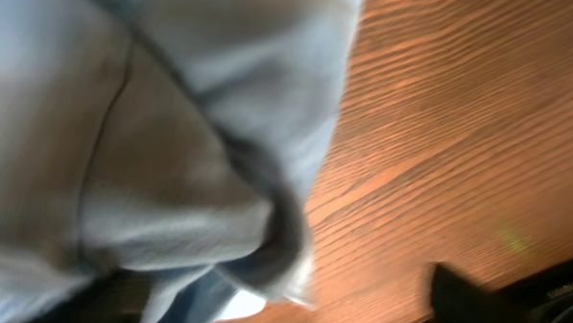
From pixel (470,26), how far is pixel (426,269), in inches? Tell me briefly.
The Euclidean distance from pixel (470,26) to pixel (426,269) measures 7.6 in.
distance camera pixel (426,269)
Answer in inches. Tell me briefly.
The range from the camera to pixel (426,269) is 10.3 in.
Please report the distance between the lens and pixel (233,14). Answer in inches. Tell me briefly.
Pixel (233,14) has a depth from the camera of 4.9 in.
Along the viewing direction, how far away is pixel (552,190), in inches? Tell me briefly.
The distance from the camera to pixel (552,190) is 9.6 in.
Which would the camera see as farther away: pixel (470,26) or pixel (390,194)? Tell me briefly.
Measured from the camera, the farther of pixel (470,26) and pixel (390,194) is pixel (390,194).
Estimate how far pixel (233,14) lies from pixel (89,169) in the physical scene. Answer in inches. Tell me briefly.
The distance of pixel (89,169) from pixel (233,14) is about 3.1 in.
